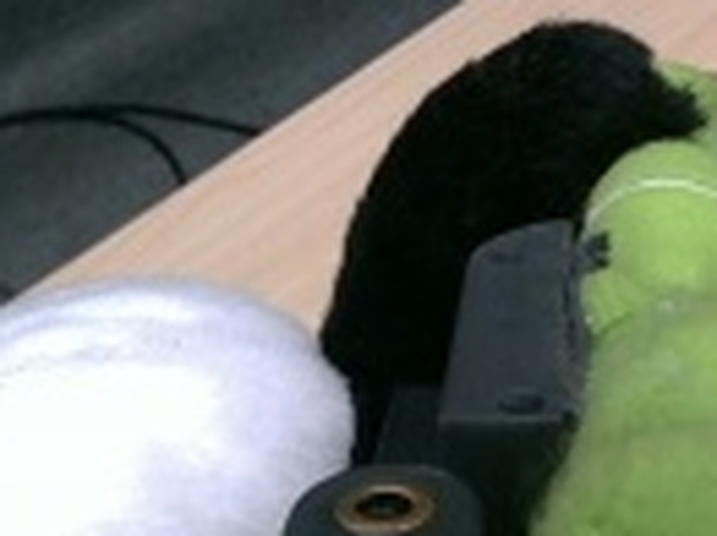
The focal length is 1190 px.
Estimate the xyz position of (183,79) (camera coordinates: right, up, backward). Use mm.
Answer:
(-250, 282, -1844)

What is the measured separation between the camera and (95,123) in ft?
5.92

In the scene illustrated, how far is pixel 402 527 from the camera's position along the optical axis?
0.239 ft

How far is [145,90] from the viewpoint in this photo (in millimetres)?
1845

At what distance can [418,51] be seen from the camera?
2.114ft

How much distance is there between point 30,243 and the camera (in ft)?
5.35

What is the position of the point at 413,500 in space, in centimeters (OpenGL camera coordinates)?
(0.4, -1.5, -7.6)

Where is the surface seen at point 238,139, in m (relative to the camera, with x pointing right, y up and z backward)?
(-0.159, 0.180, -1.717)

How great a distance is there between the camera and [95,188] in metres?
1.69

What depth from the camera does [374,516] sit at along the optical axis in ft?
0.25

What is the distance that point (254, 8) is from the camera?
1955 mm

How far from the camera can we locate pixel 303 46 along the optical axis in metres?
1.85
